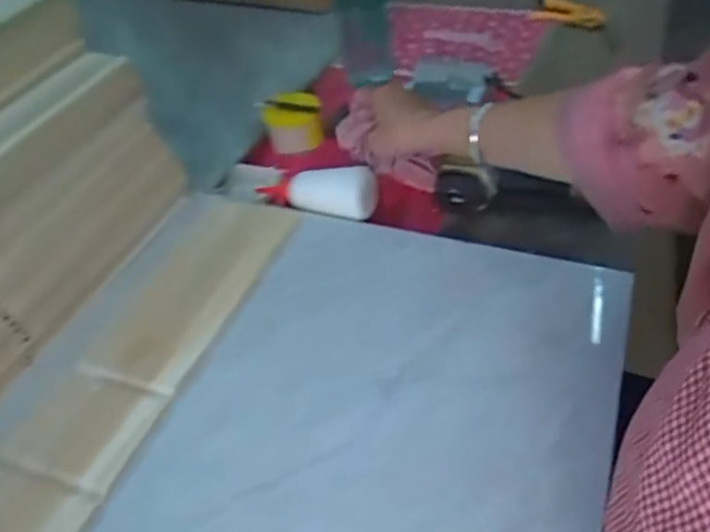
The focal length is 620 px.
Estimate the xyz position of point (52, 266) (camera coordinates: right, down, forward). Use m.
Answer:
(-0.296, 0.000, 0.605)

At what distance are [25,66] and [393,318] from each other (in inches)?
17.55

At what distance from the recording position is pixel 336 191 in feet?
2.439

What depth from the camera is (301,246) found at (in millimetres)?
698

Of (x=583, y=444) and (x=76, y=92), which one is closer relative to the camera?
(x=583, y=444)

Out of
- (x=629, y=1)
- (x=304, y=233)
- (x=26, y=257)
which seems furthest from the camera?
(x=629, y=1)

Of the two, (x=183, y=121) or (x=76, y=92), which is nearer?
(x=76, y=92)

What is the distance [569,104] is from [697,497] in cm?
34.4

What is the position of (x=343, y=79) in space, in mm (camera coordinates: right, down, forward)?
(-19, -305, 1014)

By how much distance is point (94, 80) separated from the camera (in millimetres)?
628

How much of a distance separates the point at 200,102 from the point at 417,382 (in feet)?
2.718

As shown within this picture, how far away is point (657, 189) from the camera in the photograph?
437 mm

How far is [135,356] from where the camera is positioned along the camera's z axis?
0.587m

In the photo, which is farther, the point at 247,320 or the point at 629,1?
the point at 629,1

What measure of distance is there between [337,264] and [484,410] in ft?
0.771

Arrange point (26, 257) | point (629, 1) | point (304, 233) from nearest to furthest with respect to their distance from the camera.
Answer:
point (26, 257) < point (304, 233) < point (629, 1)

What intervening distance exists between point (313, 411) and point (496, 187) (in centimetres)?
34.3

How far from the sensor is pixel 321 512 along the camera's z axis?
0.477 metres

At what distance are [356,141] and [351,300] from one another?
200 mm

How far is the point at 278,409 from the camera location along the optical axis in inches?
21.31

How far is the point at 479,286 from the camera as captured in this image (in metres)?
0.627

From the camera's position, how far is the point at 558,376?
1.778ft

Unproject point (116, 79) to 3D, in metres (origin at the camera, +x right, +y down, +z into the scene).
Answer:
(-0.250, -0.196, 0.650)
